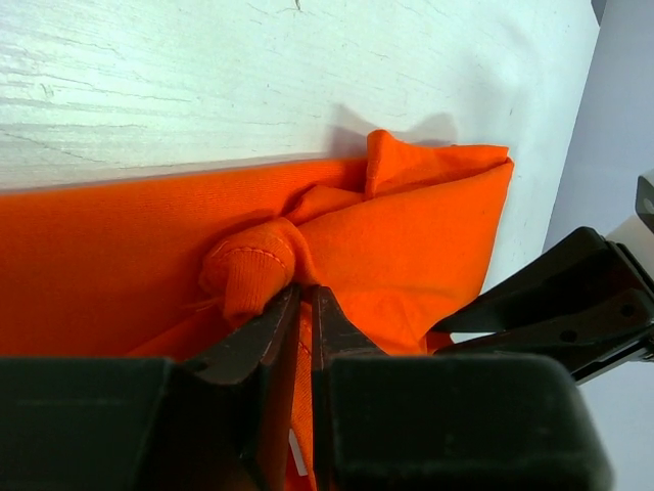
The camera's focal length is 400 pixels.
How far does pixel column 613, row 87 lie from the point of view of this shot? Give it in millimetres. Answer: 590 mm.
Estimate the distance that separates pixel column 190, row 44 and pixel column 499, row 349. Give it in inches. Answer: 10 in.
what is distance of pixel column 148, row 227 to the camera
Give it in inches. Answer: 4 in.
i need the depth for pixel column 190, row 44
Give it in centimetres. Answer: 11 cm.
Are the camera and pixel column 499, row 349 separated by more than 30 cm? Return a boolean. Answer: False
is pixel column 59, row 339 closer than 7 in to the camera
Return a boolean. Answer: True
